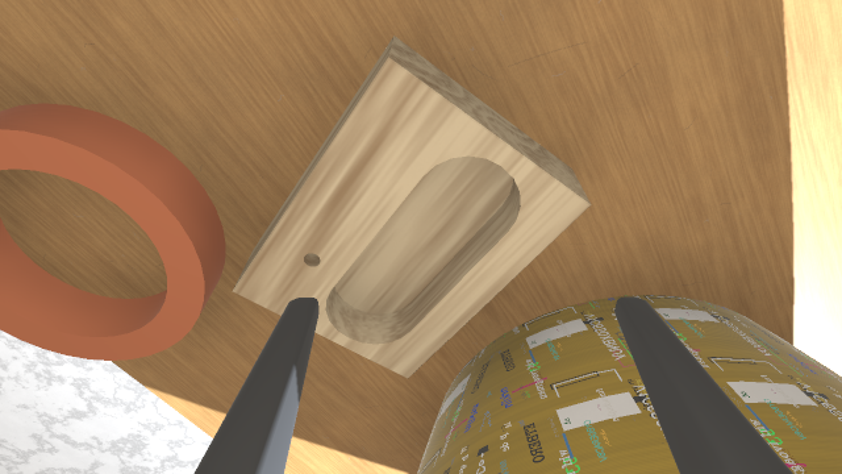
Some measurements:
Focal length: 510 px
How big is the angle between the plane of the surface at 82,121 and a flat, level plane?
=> Around 90 deg
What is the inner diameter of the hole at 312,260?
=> Around 0.6 cm
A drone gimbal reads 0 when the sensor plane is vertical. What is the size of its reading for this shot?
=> Around 56 deg
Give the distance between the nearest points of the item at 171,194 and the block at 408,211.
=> Around 1.1 cm
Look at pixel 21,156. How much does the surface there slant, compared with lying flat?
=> Around 0 deg
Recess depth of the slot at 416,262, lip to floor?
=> Around 1.8 cm
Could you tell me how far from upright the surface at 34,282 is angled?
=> Around 0 deg
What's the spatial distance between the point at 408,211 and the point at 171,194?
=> Around 8.4 cm
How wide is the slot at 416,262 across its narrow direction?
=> Around 3.6 cm
